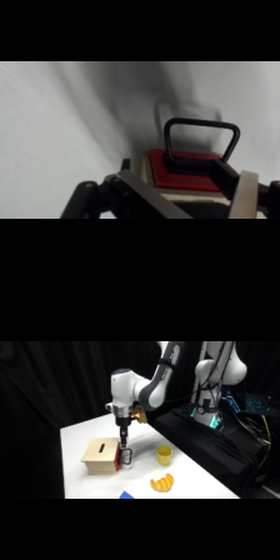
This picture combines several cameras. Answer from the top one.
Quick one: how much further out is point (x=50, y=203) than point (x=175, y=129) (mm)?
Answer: 53 mm.
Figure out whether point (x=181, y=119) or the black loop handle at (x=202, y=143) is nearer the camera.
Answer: Point (x=181, y=119).
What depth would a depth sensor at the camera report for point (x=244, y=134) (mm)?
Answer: 256 mm.
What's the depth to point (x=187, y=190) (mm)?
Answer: 173 mm.
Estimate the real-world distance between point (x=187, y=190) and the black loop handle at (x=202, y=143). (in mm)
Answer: 112 mm.
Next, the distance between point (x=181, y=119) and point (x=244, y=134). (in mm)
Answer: 139 mm.
